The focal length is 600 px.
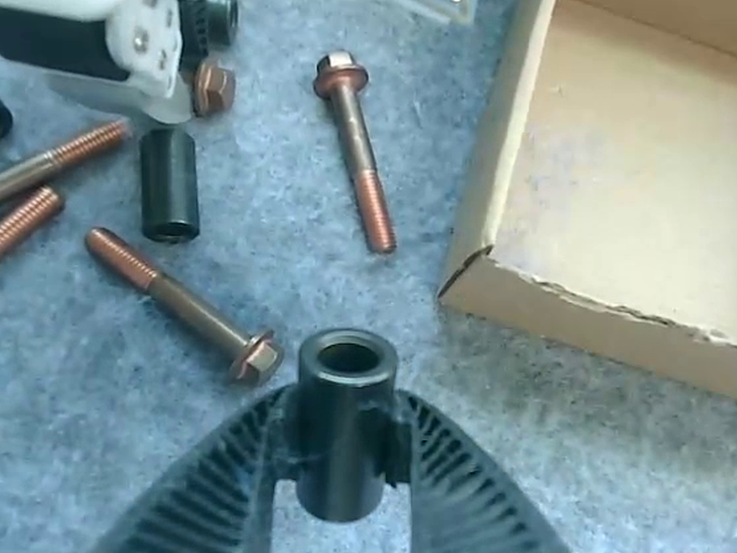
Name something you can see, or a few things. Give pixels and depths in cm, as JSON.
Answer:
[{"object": "dark sleeve", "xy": [340, 471], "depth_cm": 11.1}]

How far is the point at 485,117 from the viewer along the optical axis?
22.4cm

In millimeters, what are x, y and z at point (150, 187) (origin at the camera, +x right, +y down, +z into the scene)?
(-71, -29, 196)

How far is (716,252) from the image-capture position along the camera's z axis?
22.9 centimetres

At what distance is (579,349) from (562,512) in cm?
5.6

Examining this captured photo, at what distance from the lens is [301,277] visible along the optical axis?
0.676ft

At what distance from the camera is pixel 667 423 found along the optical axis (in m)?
0.207

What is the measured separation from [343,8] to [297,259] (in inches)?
4.30

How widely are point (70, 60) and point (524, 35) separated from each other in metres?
0.137

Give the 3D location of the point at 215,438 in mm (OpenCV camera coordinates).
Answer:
(-26, 28, 103)

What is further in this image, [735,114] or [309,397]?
[735,114]

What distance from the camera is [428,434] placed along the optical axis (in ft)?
0.360

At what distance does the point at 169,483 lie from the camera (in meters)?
0.091

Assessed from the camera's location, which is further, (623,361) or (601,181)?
(601,181)

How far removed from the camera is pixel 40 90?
21.5cm

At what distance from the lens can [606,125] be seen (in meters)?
0.241

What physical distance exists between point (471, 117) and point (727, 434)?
14.9 centimetres

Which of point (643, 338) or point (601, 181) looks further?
point (601, 181)
